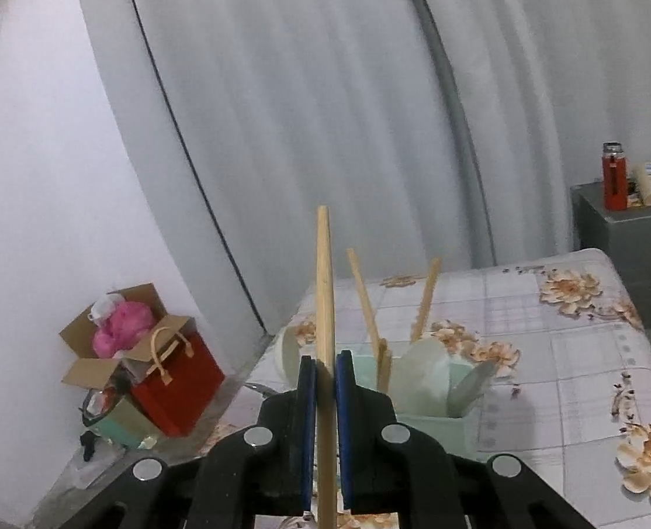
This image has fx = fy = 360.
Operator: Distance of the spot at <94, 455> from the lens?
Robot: Approx. 108.8 centimetres.
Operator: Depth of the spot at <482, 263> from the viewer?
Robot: Approx. 113.3 centimetres.
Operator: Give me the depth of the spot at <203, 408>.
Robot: Approx. 124.4 centimetres.
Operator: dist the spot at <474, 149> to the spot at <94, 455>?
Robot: Approx. 175.7 centimetres.
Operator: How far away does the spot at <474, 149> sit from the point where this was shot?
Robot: Approx. 92.8 centimetres.
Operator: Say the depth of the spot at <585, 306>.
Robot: Approx. 43.9 centimetres.
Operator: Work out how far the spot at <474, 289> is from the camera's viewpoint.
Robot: Approx. 59.0 centimetres.
